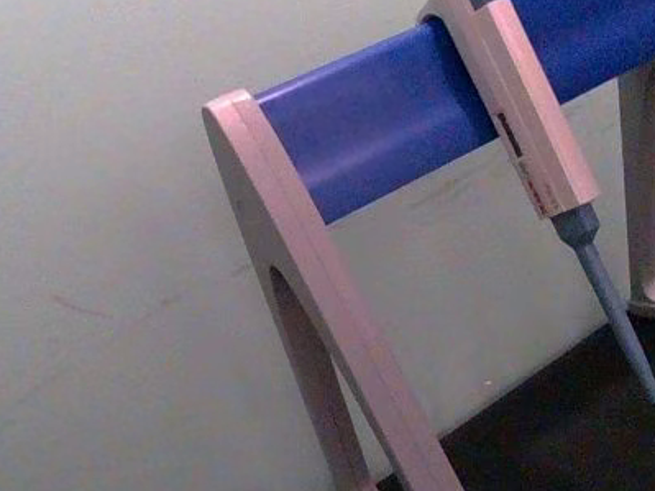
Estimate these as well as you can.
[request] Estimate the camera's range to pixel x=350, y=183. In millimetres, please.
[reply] 310mm
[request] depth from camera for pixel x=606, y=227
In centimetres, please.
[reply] 59cm
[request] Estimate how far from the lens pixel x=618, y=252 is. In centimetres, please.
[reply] 59cm
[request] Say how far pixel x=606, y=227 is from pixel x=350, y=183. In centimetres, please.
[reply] 36cm
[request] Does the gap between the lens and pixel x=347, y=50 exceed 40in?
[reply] no
